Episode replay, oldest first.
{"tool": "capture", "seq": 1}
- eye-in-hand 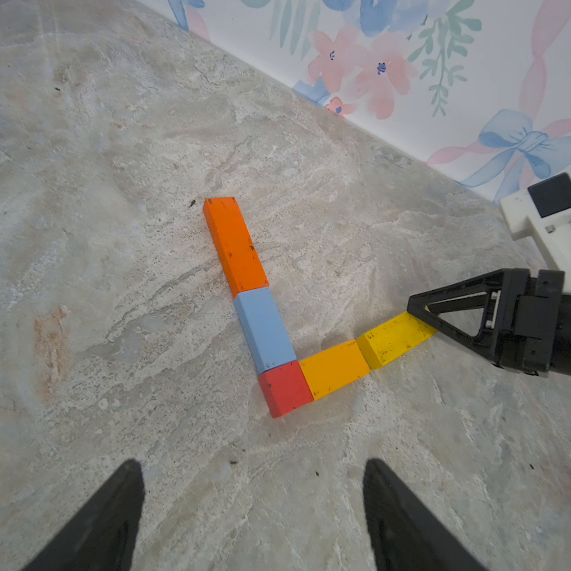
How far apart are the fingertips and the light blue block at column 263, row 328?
15.1 cm
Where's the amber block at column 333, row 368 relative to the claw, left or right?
Right
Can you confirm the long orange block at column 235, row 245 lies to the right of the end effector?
No
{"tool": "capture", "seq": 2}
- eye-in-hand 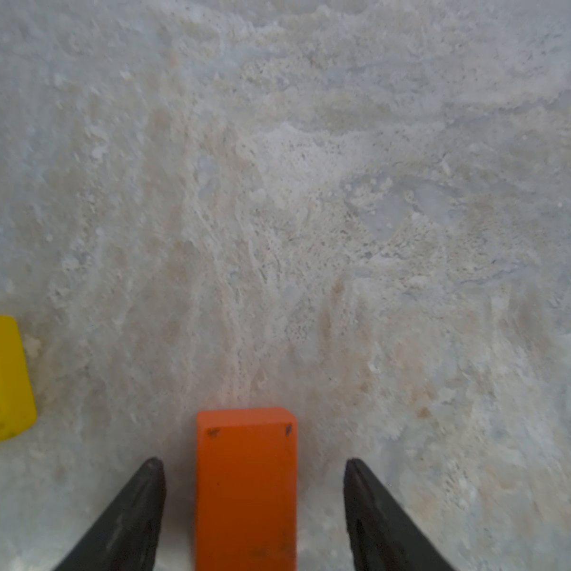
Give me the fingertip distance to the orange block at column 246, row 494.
0.7 cm
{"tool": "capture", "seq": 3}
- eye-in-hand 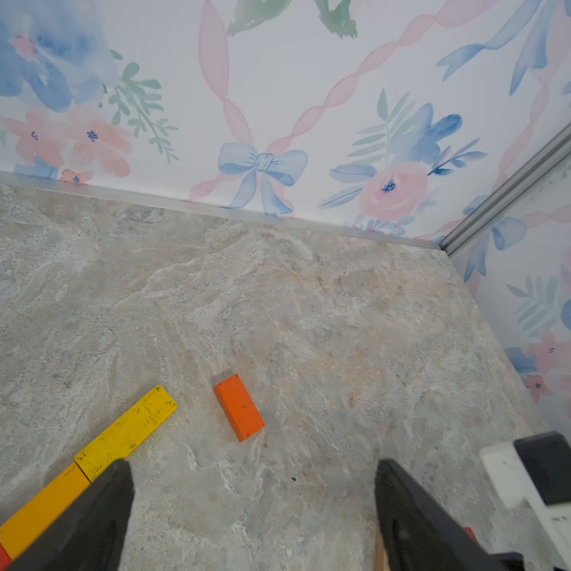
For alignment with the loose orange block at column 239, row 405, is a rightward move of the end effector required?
No
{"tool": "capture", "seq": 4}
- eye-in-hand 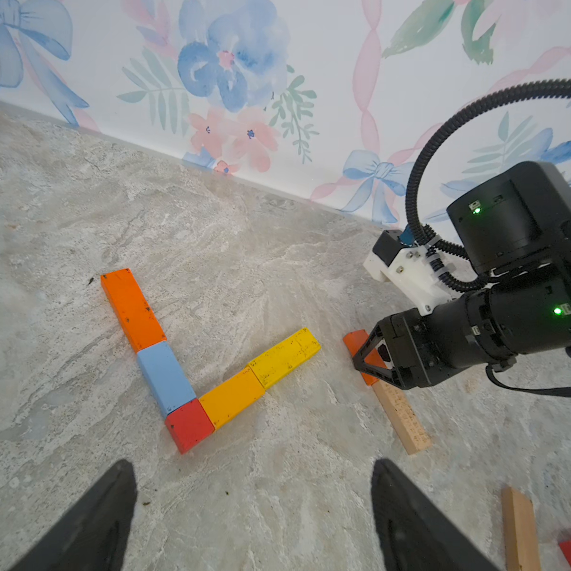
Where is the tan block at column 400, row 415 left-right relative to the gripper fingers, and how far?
Right 15.6 cm
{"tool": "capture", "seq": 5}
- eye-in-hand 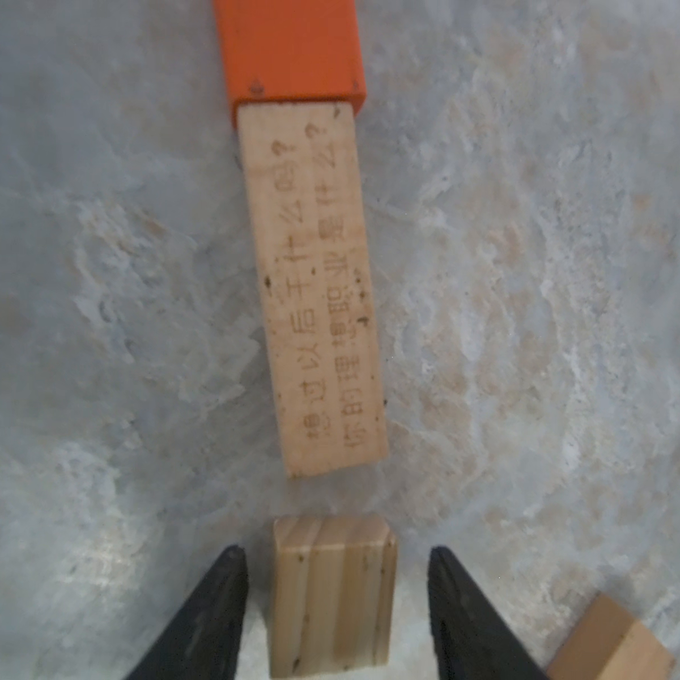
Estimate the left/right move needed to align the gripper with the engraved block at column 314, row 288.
Left 0.5 cm
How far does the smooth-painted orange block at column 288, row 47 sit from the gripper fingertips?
10.9 cm
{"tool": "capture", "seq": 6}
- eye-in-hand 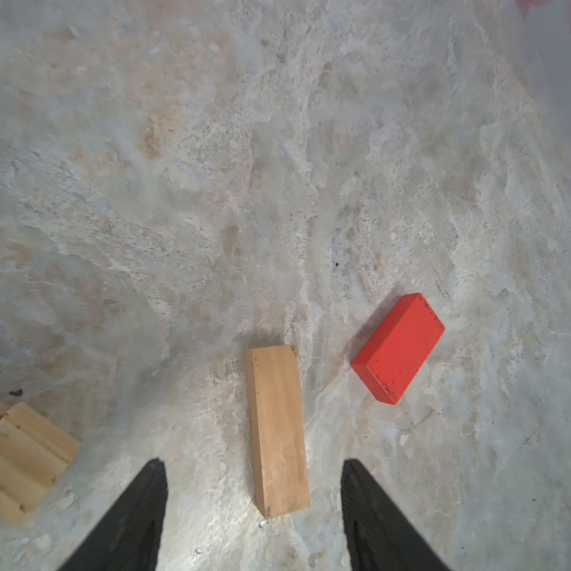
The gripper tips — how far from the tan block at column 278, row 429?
6.7 cm
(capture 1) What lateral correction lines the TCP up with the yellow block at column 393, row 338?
Right 12.4 cm
